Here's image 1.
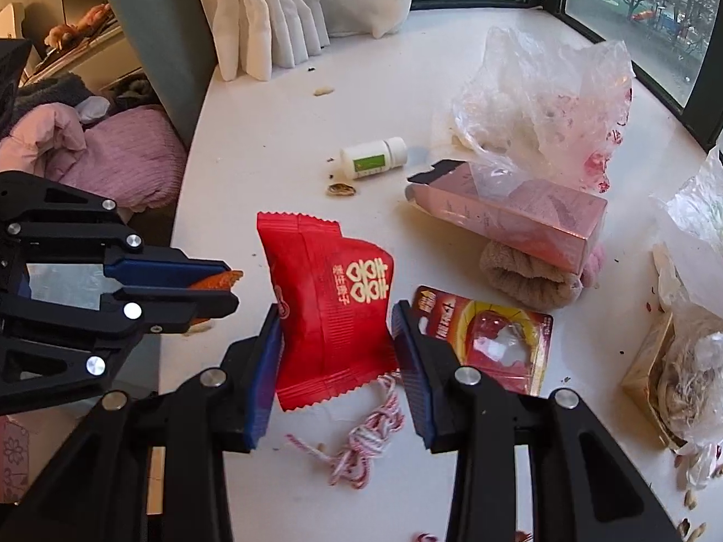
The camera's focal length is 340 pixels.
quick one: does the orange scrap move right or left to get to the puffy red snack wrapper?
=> Right
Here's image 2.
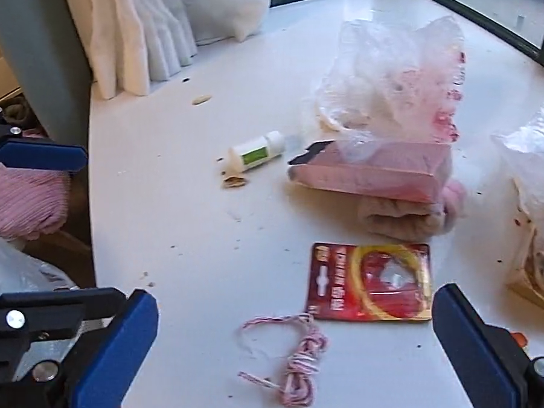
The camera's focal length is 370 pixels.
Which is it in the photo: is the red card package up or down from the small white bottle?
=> Down
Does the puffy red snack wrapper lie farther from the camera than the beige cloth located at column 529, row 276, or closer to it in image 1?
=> Closer
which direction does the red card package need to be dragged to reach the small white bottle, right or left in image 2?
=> Left
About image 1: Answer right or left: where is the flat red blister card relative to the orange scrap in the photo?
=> Right
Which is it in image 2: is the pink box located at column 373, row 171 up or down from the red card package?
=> Up
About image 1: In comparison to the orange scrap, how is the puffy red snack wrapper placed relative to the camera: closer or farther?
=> Closer
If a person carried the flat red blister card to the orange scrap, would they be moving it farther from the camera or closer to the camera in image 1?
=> Closer
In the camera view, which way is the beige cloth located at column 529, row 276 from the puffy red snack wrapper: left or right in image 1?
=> Right
